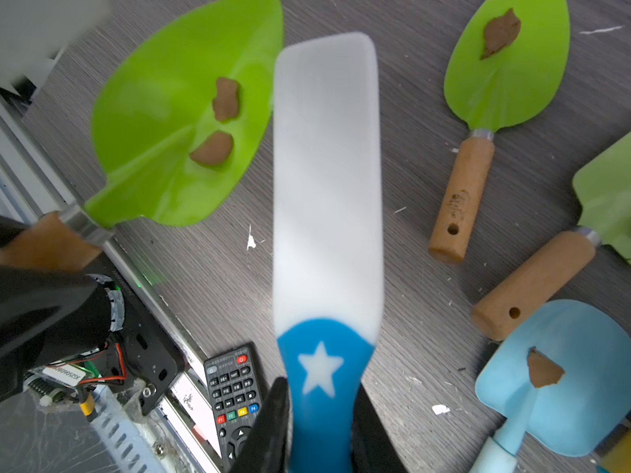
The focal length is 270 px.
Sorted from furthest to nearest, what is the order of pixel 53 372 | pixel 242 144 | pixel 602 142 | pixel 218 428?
pixel 53 372
pixel 218 428
pixel 602 142
pixel 242 144

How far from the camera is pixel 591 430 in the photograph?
0.15 metres

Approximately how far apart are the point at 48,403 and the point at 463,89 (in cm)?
44.3

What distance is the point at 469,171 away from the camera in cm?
16.9

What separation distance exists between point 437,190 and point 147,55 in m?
0.19

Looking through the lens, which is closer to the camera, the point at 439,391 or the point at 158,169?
the point at 158,169

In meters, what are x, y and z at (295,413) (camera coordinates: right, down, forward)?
(-0.005, 0.043, 0.069)

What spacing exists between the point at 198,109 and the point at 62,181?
0.29 meters

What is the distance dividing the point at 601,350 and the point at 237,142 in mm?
232

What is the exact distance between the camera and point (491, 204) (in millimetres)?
186

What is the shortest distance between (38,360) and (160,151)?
21.5cm

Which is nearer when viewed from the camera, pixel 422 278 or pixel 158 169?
pixel 158 169

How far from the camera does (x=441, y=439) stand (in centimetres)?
18.5

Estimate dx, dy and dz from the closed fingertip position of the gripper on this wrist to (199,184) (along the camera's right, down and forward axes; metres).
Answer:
(-0.053, -0.072, 0.022)

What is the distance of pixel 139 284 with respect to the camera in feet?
0.85

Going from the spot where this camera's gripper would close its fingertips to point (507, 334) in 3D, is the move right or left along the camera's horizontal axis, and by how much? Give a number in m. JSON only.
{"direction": "right", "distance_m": 0.108}

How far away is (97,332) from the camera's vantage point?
24.1 centimetres

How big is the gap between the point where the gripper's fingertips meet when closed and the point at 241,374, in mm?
148

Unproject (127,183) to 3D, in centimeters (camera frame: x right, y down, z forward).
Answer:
(-7.9, -2.1, 11.4)

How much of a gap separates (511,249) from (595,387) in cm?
8.7

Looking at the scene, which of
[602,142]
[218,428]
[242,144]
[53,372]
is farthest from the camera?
[53,372]

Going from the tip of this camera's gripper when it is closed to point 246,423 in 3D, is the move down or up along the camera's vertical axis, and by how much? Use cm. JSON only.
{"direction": "down", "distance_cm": 8.6}

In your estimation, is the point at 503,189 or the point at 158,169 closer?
the point at 158,169

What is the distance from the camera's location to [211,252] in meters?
0.25

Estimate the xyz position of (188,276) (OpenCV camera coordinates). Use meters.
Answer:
(-0.118, 0.035, 0.250)

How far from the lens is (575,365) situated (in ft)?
0.53

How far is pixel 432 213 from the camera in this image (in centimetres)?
19.6
